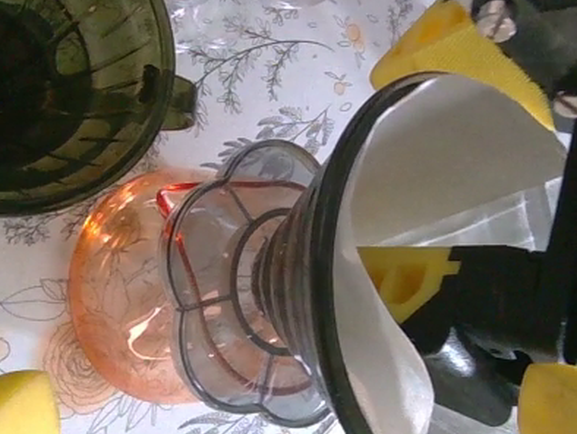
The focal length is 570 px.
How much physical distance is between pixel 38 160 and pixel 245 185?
6.9 centimetres

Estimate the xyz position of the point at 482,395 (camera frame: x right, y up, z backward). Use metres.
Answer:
(0.044, -0.041, -0.134)

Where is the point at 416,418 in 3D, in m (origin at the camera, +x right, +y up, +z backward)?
(0.025, -0.039, -0.114)

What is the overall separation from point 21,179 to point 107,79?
50 mm

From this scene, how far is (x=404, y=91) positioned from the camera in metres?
0.13

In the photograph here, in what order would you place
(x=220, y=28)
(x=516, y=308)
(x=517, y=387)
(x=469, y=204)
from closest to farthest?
(x=516, y=308)
(x=517, y=387)
(x=469, y=204)
(x=220, y=28)

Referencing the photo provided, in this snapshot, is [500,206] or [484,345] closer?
[484,345]

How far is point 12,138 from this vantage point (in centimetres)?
20.5

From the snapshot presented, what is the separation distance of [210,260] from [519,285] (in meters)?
0.10

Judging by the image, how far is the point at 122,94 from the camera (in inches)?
7.61

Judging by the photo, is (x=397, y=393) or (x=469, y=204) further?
(x=469, y=204)

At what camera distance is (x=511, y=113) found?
0.15 metres

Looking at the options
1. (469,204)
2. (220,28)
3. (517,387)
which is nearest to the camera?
(517,387)

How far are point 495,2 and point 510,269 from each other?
0.05 metres

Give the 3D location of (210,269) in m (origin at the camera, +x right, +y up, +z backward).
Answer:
(-0.024, -0.016, -0.178)

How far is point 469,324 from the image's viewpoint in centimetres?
11.4

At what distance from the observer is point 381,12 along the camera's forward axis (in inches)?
15.17

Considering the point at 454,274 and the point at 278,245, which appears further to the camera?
the point at 278,245

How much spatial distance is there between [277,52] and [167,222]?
180mm

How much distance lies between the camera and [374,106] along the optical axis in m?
0.12

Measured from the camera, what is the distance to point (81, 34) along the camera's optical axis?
0.657 ft

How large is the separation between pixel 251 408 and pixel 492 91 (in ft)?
0.38

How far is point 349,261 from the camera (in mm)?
114
